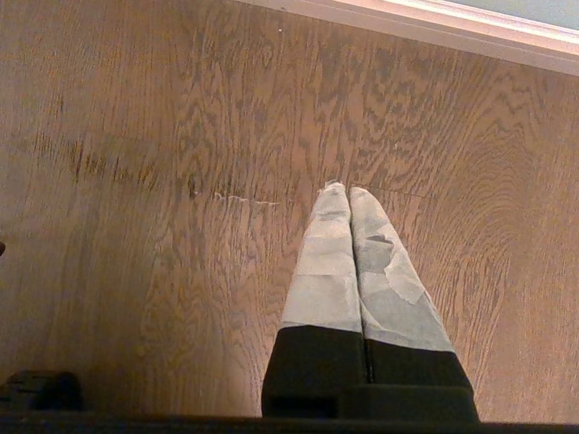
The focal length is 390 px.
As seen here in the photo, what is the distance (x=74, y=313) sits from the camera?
594 millimetres

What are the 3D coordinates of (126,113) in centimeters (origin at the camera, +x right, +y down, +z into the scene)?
(-23.5, -15.1, 57.7)

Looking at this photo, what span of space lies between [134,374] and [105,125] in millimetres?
373

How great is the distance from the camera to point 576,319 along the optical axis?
584 mm

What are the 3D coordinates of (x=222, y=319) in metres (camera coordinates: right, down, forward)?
(-0.098, 0.154, 0.589)

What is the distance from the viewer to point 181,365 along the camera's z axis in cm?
59.5

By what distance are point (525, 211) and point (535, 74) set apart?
0.21 meters

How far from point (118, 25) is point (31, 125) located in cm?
19.3

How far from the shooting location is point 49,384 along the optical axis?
53.7 centimetres

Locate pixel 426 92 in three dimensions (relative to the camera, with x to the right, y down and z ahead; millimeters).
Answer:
(204, -185, 564)

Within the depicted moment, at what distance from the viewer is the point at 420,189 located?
22.53 inches

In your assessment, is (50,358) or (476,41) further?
(50,358)

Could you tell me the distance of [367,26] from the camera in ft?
1.83

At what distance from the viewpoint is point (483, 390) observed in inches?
23.21

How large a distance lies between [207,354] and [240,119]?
356 mm

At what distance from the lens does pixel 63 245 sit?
23.19 inches

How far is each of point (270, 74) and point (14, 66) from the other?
36.8cm

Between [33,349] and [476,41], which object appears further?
[33,349]

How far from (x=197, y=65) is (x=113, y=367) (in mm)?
467

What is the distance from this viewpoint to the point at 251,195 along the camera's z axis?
57.9 cm
